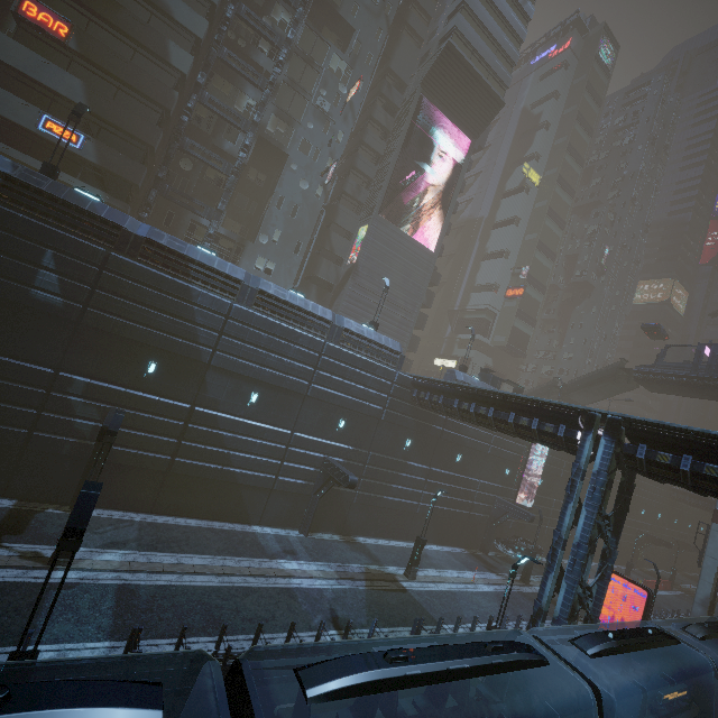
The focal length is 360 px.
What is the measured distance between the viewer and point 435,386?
2406 cm

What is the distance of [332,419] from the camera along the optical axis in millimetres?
23672

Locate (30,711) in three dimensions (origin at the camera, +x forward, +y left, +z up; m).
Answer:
(3.66, 3.34, -3.59)

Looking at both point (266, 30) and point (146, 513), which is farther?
point (266, 30)

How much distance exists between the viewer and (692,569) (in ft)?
193

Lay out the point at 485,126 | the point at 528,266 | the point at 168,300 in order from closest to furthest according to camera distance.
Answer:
1. the point at 168,300
2. the point at 485,126
3. the point at 528,266

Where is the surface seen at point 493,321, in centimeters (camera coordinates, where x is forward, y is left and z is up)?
(5916, -2209, 619)

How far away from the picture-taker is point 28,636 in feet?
28.8

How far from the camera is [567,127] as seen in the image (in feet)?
200

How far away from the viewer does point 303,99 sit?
33531 millimetres

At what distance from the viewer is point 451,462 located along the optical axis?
2942 centimetres

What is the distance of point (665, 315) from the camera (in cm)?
7919

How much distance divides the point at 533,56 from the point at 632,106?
22232mm

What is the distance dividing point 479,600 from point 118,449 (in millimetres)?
22257

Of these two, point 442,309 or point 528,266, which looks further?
point 442,309

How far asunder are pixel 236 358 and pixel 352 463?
10588 millimetres

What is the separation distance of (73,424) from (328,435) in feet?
43.8

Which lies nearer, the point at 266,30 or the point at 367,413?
the point at 367,413

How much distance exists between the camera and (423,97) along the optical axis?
5728 centimetres

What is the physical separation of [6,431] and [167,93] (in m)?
24.3

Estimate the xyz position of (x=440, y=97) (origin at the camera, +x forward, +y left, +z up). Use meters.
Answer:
(38.72, -8.77, 28.25)

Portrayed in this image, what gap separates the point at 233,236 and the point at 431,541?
30591mm

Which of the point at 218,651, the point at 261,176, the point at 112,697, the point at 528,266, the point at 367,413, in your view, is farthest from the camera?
the point at 528,266
